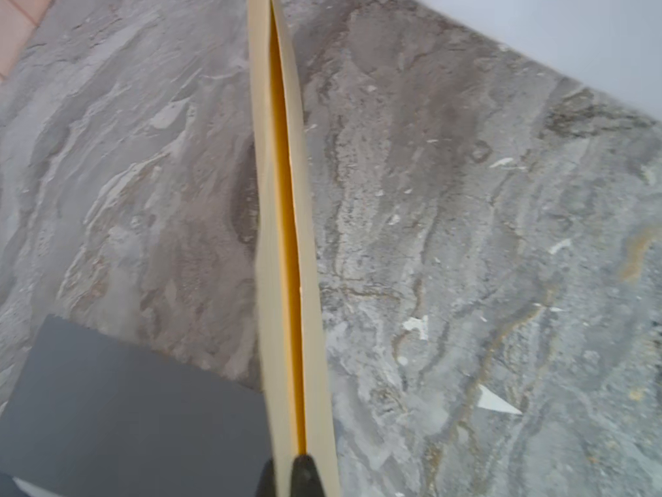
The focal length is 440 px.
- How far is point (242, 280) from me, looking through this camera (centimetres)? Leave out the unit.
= 27.2
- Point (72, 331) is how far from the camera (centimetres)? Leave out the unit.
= 28.7
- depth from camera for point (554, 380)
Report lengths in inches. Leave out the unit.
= 8.7
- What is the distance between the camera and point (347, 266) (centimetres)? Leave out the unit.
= 26.1
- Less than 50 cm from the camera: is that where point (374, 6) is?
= yes
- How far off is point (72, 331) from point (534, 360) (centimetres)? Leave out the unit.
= 28.0
